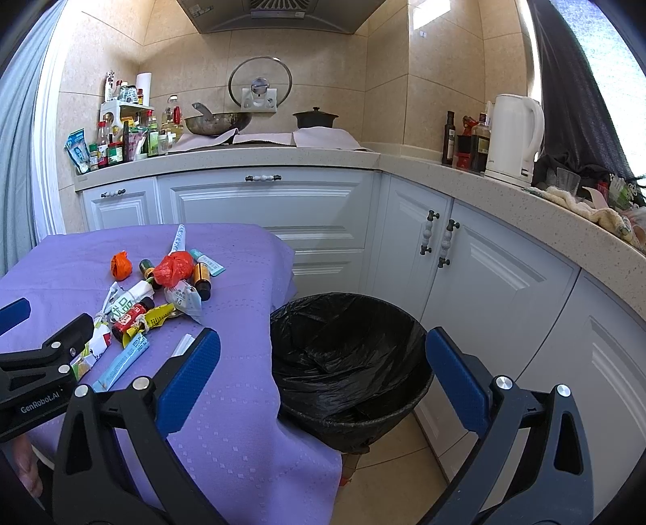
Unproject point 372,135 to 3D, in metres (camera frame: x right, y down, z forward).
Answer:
(0.249, -0.635, 1.128)

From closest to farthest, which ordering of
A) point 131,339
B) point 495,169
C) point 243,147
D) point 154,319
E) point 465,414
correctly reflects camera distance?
point 465,414
point 131,339
point 154,319
point 495,169
point 243,147

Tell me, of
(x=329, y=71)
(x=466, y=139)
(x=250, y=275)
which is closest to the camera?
(x=250, y=275)

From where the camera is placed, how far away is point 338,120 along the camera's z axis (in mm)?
1208

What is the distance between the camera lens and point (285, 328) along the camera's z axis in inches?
16.72

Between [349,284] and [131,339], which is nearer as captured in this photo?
[131,339]

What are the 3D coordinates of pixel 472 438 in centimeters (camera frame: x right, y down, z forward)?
(35.7, 42.6, 40.3)

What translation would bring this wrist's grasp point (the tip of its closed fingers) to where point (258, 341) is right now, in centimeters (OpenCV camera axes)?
(-6.8, 4.6, 11.1)

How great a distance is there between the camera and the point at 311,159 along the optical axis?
2.492ft

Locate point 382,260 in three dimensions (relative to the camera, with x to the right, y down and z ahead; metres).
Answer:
(0.215, -0.003, 0.888)

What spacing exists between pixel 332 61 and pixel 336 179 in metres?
0.836

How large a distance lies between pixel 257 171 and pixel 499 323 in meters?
0.780

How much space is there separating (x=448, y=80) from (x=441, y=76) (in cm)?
4.1

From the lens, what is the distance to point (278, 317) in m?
0.405

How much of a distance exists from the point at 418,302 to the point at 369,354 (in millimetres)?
310

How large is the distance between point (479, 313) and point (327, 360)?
1.065ft

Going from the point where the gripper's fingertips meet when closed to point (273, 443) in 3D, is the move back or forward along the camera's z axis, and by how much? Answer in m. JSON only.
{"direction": "forward", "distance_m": 0.024}

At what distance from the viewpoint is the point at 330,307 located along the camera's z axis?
0.461 m

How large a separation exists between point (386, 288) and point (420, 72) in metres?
0.879

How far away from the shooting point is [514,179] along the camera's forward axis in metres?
0.474

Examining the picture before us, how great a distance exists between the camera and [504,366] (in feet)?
1.134

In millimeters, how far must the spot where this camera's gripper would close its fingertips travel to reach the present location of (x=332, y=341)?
363

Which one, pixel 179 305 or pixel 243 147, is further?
pixel 243 147

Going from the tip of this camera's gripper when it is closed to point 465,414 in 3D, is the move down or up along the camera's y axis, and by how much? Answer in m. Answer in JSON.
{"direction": "down", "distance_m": 0.019}

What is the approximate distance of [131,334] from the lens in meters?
0.196

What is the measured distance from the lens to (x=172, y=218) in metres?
0.761

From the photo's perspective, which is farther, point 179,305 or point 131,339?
point 179,305
